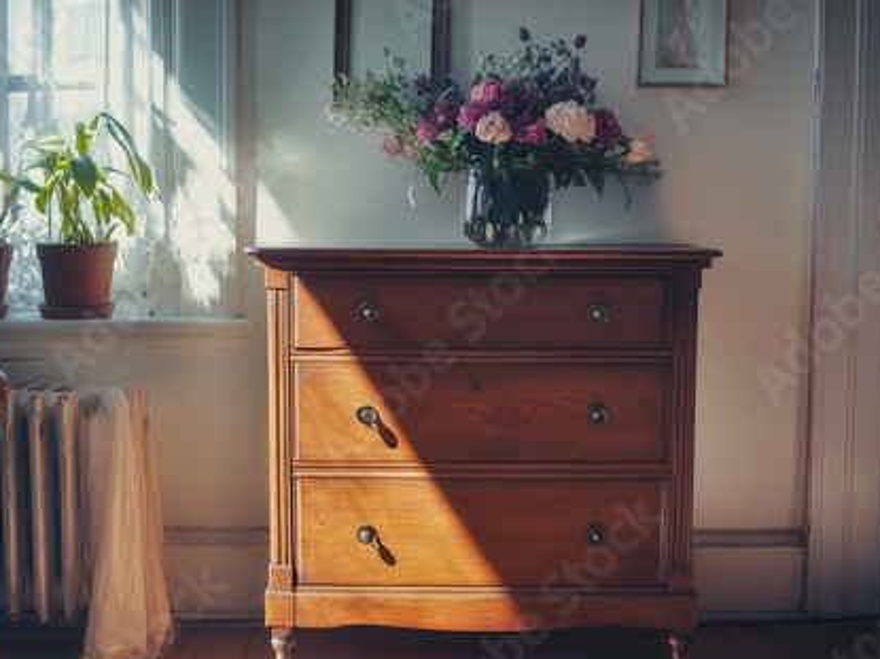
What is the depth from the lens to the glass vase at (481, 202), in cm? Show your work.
Edges: (462, 208), (551, 208)
Physical size across the view ~ 20.7 cm
Size in pixels = 551 - 462 = 89 px
Focal length ~ 1310 px
Depth = focal length * physical size / size in pixels = 1310 * 20.7 / 89 = 304.7 cm
